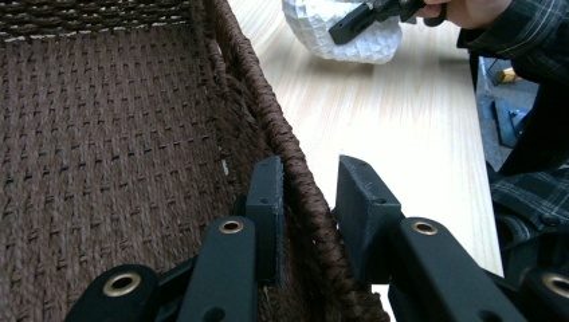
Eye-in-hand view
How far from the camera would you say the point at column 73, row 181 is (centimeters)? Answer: Approximately 20.5cm.
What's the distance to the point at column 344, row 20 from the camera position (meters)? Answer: The depth is 0.277m.
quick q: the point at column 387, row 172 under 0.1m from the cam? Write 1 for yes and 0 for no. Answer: 0
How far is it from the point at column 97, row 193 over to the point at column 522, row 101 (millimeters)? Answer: It comes to 1781mm.
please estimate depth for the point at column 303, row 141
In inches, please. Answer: Somewhere near 10.7in.
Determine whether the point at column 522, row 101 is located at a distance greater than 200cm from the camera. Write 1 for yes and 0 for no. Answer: 0
